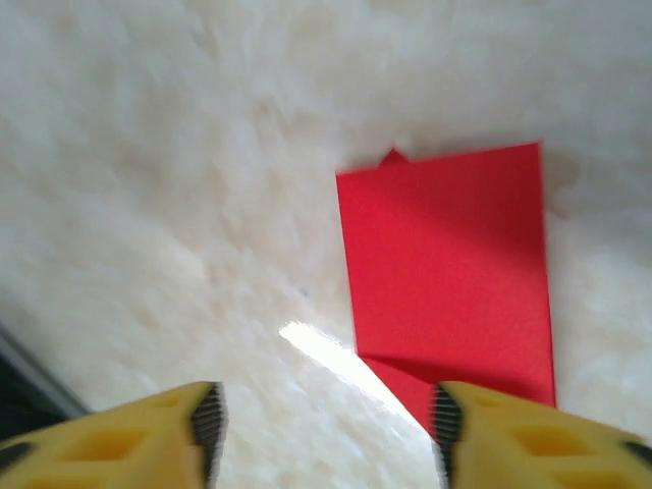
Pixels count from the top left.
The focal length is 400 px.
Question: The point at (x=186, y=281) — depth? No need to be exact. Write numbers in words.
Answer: Two hundred sixty-four millimetres

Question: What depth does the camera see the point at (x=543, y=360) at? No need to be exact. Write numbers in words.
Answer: One hundred seventy-four millimetres

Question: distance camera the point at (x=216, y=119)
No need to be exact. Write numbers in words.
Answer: Two hundred forty-nine millimetres

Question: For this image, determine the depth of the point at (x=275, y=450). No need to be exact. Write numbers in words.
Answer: Two hundred forty-one millimetres

